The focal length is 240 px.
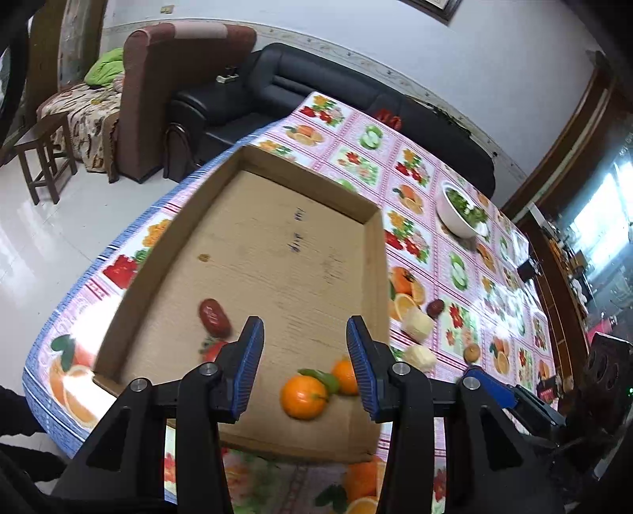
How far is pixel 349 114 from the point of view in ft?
1.640

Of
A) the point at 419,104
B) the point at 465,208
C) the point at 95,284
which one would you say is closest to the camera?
the point at 95,284

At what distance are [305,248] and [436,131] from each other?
4.921ft

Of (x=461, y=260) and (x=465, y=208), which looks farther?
(x=465, y=208)

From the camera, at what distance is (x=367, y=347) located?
3.58 inches

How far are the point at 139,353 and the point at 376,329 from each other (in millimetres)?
210

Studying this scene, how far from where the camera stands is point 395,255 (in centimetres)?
33.6

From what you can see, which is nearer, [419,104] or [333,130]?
[333,130]

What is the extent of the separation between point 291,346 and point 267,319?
31mm

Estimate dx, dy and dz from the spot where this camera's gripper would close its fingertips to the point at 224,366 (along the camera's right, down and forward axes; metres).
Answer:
(-0.029, 0.004, -0.051)

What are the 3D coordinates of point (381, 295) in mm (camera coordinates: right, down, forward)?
(79, 37, 240)

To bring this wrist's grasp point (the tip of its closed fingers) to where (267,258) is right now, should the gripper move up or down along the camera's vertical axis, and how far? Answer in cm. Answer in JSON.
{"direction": "up", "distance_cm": 3.6}

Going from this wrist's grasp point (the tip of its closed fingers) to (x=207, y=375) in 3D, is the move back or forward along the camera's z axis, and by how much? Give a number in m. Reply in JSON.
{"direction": "back", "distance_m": 0.059}

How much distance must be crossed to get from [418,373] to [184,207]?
0.702 feet

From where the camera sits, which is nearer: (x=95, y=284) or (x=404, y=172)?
(x=95, y=284)

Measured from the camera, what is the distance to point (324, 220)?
31.3 centimetres

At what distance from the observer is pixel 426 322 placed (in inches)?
9.68

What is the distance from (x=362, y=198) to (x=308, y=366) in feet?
0.738

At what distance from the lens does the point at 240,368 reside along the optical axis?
0.079 m

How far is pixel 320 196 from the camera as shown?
0.325 meters

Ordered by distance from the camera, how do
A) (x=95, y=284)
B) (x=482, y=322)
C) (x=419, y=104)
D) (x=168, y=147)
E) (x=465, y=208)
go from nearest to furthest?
(x=95, y=284), (x=482, y=322), (x=465, y=208), (x=168, y=147), (x=419, y=104)

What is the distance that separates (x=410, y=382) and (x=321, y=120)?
0.538 metres

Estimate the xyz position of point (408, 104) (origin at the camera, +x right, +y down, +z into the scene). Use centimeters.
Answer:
(64.8, -96.9, 120.6)

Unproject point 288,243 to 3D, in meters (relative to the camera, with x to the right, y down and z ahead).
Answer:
(-0.018, -0.017, 0.265)

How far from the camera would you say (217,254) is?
0.734ft

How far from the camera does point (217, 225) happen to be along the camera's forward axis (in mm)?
243

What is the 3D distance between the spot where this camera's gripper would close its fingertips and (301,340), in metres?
0.084
